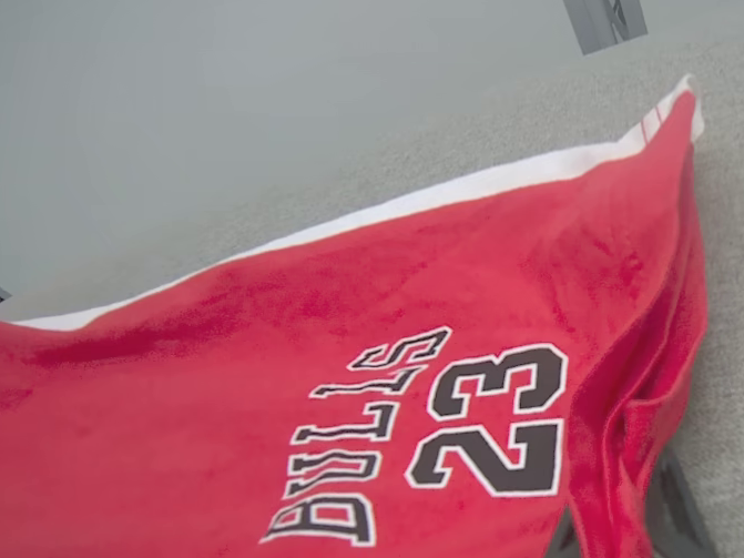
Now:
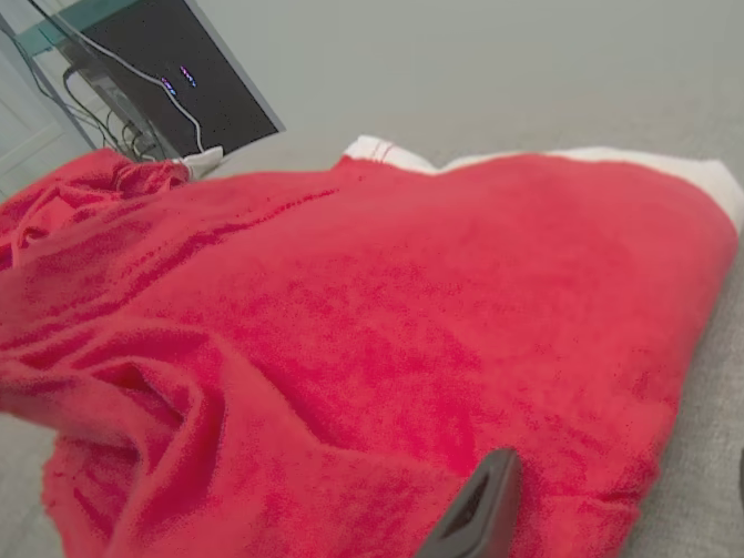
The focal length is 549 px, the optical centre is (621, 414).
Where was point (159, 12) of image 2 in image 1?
out of view
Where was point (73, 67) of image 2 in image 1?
out of view
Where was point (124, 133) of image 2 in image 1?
out of view
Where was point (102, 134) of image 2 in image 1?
out of view
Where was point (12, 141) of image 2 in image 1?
out of view
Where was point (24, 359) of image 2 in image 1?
out of view
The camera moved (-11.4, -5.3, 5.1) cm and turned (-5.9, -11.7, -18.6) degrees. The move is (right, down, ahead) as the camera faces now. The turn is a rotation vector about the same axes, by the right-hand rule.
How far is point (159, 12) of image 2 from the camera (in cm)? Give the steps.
Match in image 1: out of view, so can't triangulate
Estimated depth ~ 135.1 cm
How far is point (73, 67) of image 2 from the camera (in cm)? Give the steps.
Match in image 1: out of view, so can't triangulate
Estimated depth ~ 129.8 cm
